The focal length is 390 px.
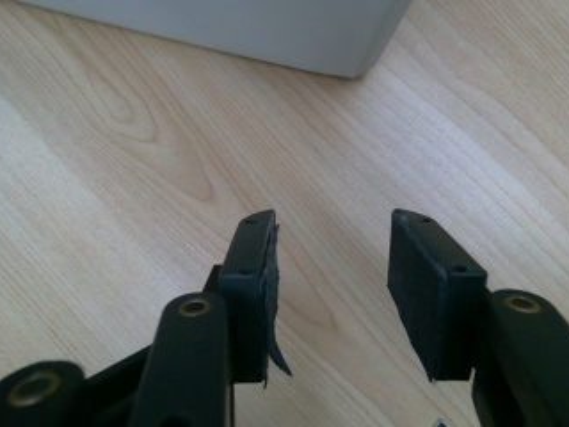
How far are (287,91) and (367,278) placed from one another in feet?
0.306

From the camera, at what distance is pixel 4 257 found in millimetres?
174

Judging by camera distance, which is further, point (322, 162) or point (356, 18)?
point (322, 162)

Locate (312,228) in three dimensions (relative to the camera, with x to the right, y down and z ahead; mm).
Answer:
(13, 7, 175)

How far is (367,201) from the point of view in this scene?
0.176 m

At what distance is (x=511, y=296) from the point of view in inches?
2.78

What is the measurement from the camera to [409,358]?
0.170 metres

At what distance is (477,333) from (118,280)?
14.9 cm

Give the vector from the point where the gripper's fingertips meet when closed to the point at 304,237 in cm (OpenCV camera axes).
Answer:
(-0.5, 0.4, 6.3)

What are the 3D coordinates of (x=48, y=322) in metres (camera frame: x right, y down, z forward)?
(-0.102, 0.048, 0.172)

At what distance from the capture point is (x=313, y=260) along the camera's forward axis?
0.174 metres

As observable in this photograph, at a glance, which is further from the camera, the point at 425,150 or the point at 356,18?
the point at 425,150

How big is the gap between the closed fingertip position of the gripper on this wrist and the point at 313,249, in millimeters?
63

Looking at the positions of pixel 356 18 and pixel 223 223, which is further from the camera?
pixel 223 223

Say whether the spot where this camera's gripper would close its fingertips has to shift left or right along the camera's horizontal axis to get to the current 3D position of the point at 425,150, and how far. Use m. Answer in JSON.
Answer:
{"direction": "right", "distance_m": 0.052}

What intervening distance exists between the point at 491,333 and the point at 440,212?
11.6 cm

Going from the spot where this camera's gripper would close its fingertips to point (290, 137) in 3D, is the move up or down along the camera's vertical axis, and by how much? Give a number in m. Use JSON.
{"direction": "up", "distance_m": 0.041}

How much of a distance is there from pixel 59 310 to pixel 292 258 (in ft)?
0.342

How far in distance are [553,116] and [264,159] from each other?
14.0 centimetres

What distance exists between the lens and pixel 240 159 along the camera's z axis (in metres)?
0.177

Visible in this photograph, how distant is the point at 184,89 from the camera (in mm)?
180

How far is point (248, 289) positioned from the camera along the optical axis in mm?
75

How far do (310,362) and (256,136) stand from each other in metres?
0.104

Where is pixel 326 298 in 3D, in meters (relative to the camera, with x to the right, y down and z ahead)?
(0.019, 0.038, 0.172)

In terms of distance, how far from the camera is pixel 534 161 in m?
0.177
